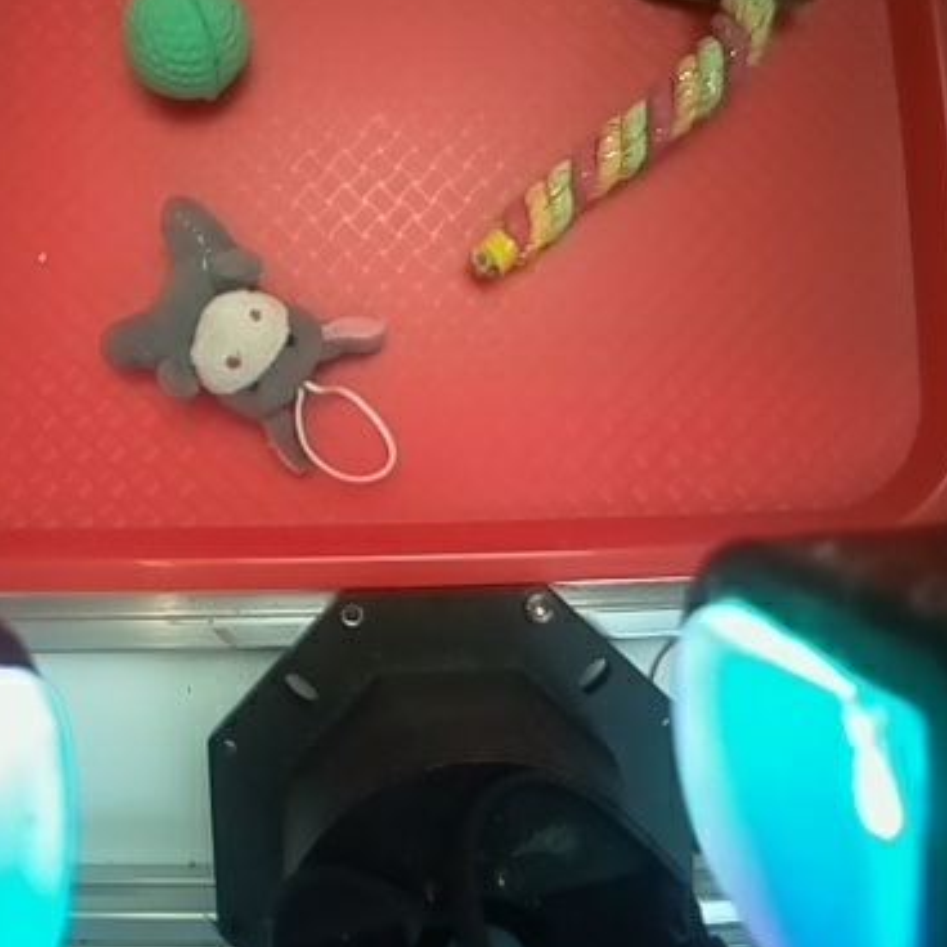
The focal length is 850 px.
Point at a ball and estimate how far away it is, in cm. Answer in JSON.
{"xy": [183, 32], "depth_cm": 25.1}
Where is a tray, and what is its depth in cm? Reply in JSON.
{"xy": [835, 436], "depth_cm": 27.4}
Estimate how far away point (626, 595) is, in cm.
27.1
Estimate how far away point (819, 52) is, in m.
0.28
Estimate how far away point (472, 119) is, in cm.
27.8
